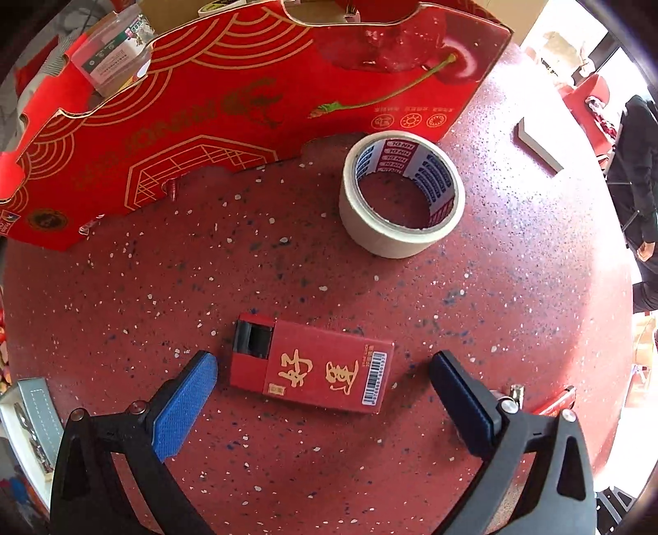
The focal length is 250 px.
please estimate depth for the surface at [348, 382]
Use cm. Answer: 11.3 cm
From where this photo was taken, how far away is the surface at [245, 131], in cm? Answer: 11.4 cm
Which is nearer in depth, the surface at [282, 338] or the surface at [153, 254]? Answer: the surface at [282, 338]
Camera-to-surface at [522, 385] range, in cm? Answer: 13.3 cm
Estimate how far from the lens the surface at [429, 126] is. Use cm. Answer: 13.4 cm
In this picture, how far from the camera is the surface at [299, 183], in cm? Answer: 15.1 cm
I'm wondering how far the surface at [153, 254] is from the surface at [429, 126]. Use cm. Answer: 20.7 cm
